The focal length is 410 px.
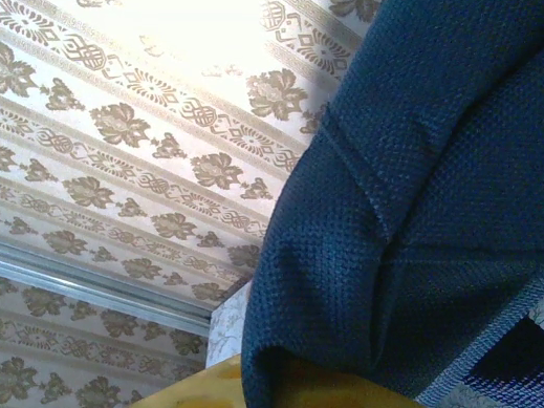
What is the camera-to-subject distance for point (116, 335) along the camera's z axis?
2.385 feet

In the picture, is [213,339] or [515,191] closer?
[515,191]

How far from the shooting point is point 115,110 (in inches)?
19.28

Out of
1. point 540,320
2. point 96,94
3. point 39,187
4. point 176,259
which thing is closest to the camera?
point 540,320

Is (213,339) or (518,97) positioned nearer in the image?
(518,97)

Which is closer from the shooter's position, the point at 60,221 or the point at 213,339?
the point at 60,221

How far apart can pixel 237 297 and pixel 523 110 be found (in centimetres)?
67.3

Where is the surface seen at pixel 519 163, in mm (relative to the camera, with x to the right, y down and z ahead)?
(48, -8, 80)

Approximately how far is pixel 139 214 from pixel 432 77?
59.9 centimetres

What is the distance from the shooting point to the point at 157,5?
40.2 cm

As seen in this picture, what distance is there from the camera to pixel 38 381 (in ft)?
2.019

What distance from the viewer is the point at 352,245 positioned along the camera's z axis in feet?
0.219

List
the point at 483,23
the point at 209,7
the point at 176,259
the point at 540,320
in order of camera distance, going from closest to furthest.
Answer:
the point at 483,23 → the point at 540,320 → the point at 209,7 → the point at 176,259

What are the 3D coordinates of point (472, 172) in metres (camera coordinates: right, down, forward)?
(0.038, -0.006, 0.078)

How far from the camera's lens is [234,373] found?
7.8cm

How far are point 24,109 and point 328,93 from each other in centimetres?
36.3

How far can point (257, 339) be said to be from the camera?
0.063 metres

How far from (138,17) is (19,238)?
0.459 meters

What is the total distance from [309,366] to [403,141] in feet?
0.152

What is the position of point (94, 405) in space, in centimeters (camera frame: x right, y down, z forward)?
(-28.9, 32.8, 64.2)

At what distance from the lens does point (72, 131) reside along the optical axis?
51.2cm

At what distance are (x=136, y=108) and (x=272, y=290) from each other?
1.538ft

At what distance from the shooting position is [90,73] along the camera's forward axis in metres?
0.454
